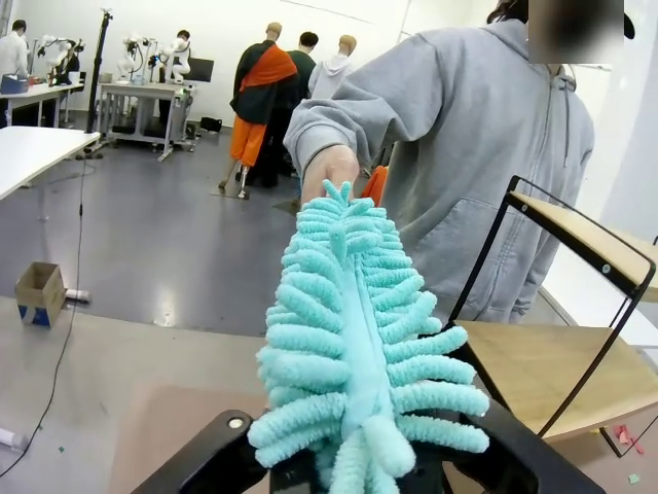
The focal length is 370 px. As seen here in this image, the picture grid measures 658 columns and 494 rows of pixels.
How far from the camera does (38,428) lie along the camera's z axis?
1.00 m

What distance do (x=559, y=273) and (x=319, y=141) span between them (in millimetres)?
1200

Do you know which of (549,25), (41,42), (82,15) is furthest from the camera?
(82,15)

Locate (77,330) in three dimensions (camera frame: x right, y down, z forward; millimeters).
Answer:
(-1245, 384, 1518)

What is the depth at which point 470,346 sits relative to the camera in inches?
16.21

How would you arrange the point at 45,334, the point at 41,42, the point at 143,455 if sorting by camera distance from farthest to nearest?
1. the point at 41,42
2. the point at 45,334
3. the point at 143,455

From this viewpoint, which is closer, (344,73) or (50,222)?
(50,222)

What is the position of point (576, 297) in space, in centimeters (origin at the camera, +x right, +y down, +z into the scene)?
(83.4, 15.1, 106.1)

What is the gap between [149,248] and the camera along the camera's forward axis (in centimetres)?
235.1

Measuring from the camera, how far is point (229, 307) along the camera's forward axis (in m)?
2.04

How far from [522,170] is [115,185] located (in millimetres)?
3453

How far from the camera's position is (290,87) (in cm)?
318.8

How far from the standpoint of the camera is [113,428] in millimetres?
1162

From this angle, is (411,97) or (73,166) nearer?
(411,97)

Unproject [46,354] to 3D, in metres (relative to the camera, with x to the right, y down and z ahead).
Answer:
(-1.304, 0.467, 1.318)

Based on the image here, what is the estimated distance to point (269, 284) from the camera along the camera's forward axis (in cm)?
232.7

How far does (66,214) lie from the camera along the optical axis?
94.82 inches

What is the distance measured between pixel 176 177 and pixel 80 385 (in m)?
2.74

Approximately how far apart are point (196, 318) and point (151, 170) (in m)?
2.44

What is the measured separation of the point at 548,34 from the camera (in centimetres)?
48.9

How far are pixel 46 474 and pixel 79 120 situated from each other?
5.66 meters

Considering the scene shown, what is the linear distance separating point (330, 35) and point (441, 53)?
5735 mm

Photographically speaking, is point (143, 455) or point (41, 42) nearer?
point (143, 455)
